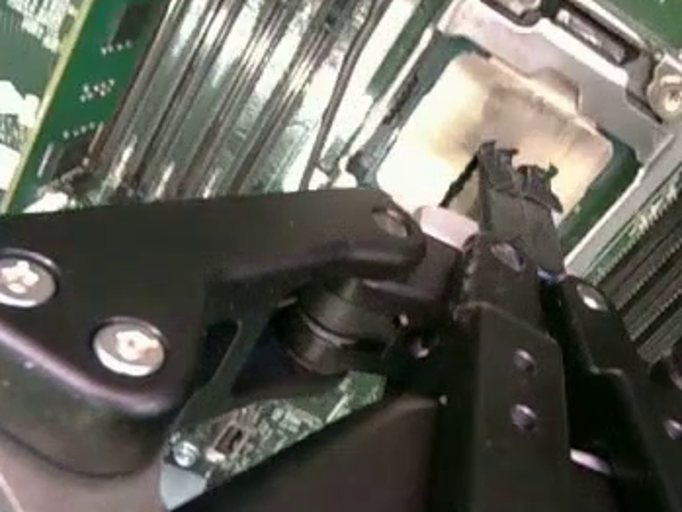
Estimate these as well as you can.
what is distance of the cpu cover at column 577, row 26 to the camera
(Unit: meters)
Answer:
0.156
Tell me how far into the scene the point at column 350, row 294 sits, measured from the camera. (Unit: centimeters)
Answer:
10.7
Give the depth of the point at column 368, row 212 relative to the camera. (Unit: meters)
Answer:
0.117
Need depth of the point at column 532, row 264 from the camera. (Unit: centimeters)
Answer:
13.0
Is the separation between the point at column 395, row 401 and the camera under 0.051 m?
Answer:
No
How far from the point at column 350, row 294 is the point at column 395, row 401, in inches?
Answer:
0.9
